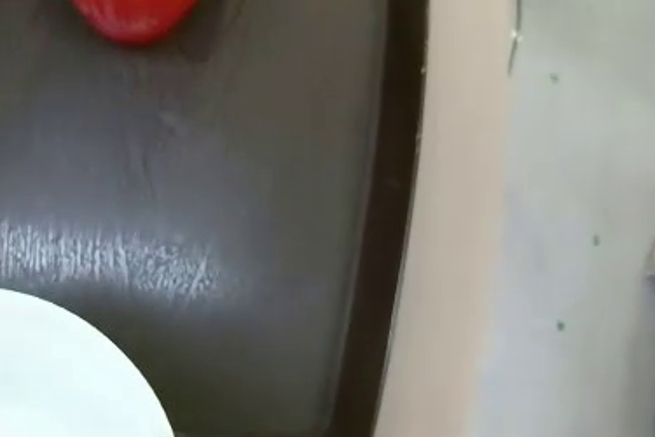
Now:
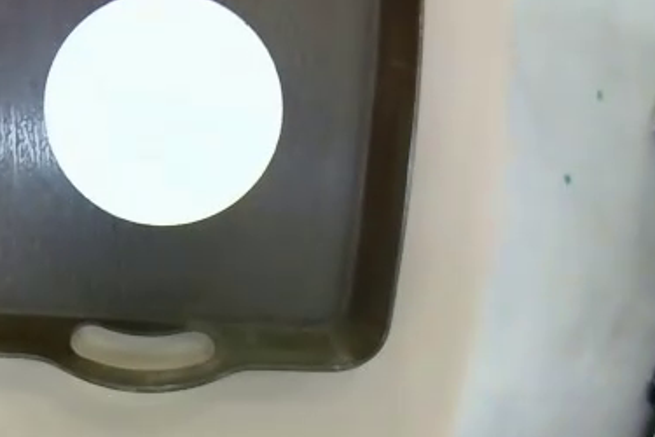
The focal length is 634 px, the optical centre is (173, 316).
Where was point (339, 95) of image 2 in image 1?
[333, 212]
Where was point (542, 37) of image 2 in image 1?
[541, 182]
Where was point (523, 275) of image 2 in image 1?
[511, 421]
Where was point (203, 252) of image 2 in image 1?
[184, 361]
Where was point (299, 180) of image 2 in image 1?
[287, 296]
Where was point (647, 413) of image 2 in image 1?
out of view
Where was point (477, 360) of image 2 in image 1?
out of view
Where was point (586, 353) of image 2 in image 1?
out of view
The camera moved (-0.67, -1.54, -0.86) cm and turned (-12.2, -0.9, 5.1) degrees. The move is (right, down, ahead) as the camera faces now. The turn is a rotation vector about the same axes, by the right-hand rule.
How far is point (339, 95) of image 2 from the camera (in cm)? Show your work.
Same point in image 1: (333, 212)
Lens distortion: too large to triangulate
Depth by eye ≈ 34.7 cm
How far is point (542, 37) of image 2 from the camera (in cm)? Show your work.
Same point in image 1: (541, 182)
Lens distortion: too large to triangulate
Depth by eye ≈ 119.7 cm
